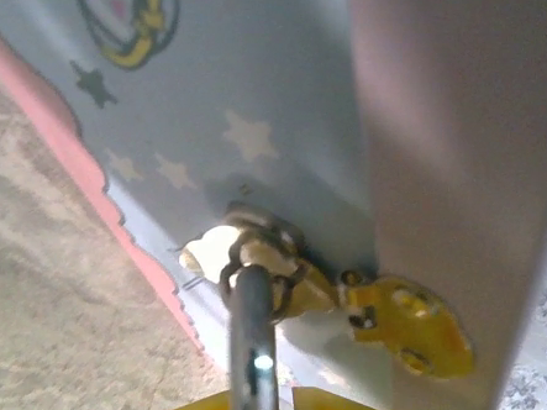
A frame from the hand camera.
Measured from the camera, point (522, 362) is 57.2 cm away.
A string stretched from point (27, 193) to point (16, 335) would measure 2.6 cm.
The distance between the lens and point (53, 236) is 8.6 cm.
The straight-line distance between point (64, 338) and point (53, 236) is 2.3 cm.
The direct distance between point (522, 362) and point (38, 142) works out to 62.8 cm.
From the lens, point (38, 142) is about 8.0 cm away.
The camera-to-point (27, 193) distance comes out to 8.0 cm.
